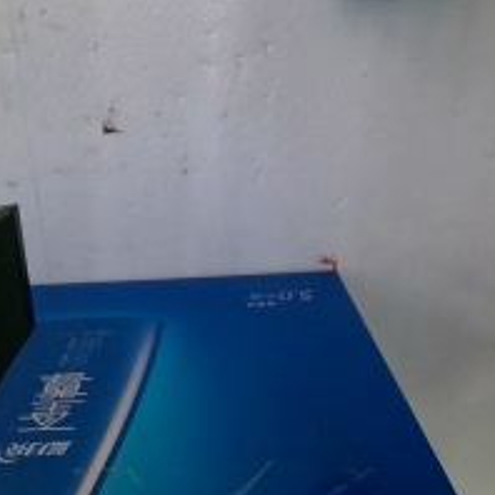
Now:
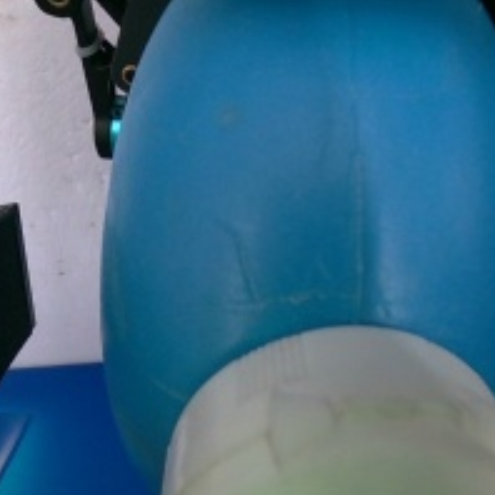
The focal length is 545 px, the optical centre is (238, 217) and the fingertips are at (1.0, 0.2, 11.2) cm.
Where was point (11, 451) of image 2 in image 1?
[151, 350]
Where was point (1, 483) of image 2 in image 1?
[151, 378]
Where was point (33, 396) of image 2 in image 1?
[156, 304]
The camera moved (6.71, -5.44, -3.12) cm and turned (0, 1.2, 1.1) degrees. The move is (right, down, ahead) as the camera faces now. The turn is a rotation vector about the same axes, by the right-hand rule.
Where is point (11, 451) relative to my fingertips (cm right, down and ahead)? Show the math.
In image 1: (151, 350)
Lens distortion: small
Without the rotation = (151, 350) rotated by (0, -1.2, -1.1) degrees = (142, 352)
Disparity in x = 142 − 11 = 131 px
Pixels from centre = 142 − 238 = -96 px
Depth = (focal length × move right − pixels from centre × move ahead) ÷ disparity = (545 × 6.71 − (-96) × (-3.12)) ÷ 131 = (3656.95 − 299.52) ÷ 131 = 3357.43 ÷ 131 = 25.6 cm
Right of the camera ≈ -10.8 cm
Down from the camera ≈ 11.1 cm
Offset = (right, down, depth) − fingertips = (-10.8, 11.1, 25.6) − (1.0, 0.2, 11.2) = (-11.8, 10.9, 14.4) cm
If I closed now, would that point be between the fingertips? no
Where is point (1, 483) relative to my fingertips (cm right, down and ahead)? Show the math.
In image 1: (151, 378)
Lens distortion: small
Without the rotation = (151, 378) rotated by (0, -1.2, -1.1) degrees = (142, 380)
Disparity in x = 142 − 1 = 141 px
Pixels from centre = 142 − 238 = -96 px
Depth = (focal length × move right − pixels from centre × move ahead) ÷ disparity = (545 × 6.71 − (-96) × (-3.12)) ÷ 141 = (3656.95 − 299.52) ÷ 141 = 3357.43 ÷ 141 = 23.8 cm
Right of the camera ≈ -10.5 cm
Down from the camera ≈ 11.8 cm
Offset = (right, down, depth) − fingertips = (-10.5, 11.8, 23.8) − (1.0, 0.2, 11.2) = (-11.5, 11.6, 12.6) cm
If I closed now, would that point be between the fingertips? no
